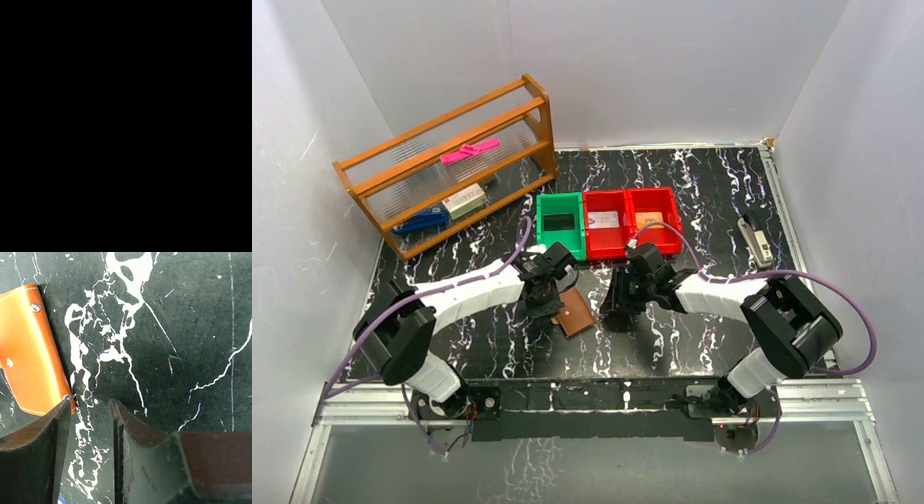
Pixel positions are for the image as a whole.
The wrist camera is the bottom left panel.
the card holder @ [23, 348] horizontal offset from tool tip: 5.2 cm to the left
